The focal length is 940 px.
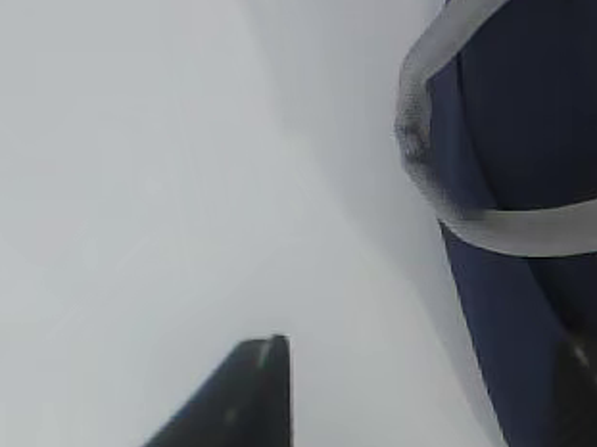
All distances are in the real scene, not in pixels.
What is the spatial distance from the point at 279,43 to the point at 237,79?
1.25 inches

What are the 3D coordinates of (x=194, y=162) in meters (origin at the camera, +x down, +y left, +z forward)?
(-0.033, 0.054, 0.506)

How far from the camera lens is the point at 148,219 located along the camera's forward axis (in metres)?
0.499

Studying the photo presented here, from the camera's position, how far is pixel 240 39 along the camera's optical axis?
526mm

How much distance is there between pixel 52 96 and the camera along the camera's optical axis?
0.519m

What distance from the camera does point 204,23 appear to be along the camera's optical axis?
529 millimetres

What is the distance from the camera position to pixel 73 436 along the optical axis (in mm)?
471

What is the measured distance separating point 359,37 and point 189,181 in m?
0.124

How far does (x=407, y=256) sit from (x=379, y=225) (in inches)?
0.87

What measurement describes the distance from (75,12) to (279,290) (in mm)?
193

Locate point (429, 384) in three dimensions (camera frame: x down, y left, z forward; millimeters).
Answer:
(80, -65, 471)

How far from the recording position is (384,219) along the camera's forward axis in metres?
0.495

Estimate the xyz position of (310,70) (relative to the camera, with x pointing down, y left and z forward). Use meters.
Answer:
(-0.085, -0.006, 0.520)

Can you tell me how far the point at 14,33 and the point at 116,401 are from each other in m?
0.207

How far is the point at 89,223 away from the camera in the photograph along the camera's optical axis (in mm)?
499

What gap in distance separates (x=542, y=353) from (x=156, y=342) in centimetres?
20.1

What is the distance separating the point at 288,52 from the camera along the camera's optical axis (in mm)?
523

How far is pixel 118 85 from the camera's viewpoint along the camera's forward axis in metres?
0.520
